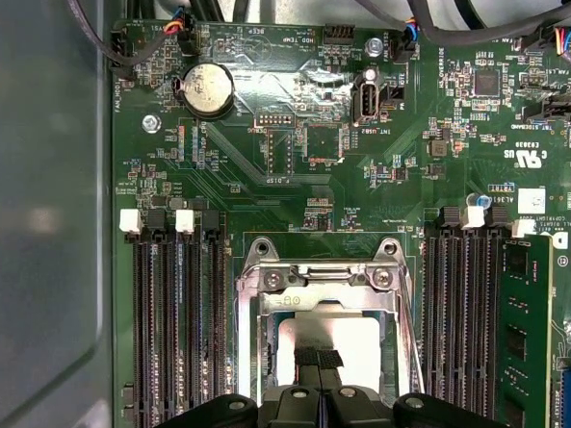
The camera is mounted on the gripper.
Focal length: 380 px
[INFO] 3D dist the cpu near (x=357, y=341) to the green board near (x=304, y=173): 74 mm
[INFO] 3D dist the green memory stick near (x=521, y=338) to the cover near (x=324, y=303): 80 mm
[INFO] estimated depth of the cover near (x=324, y=303): 159 mm
[INFO] depth of the cpu near (x=357, y=341): 158 mm
[INFO] depth to the green memory stick near (x=521, y=338): 149 mm
[INFO] the green board near (x=304, y=173) z-depth: 164 mm
[INFO] farthest of pixel (x=22, y=420) and pixel (x=238, y=39): pixel (x=238, y=39)
[INFO] sensor-to-pixel (x=103, y=365) distance: 156 mm
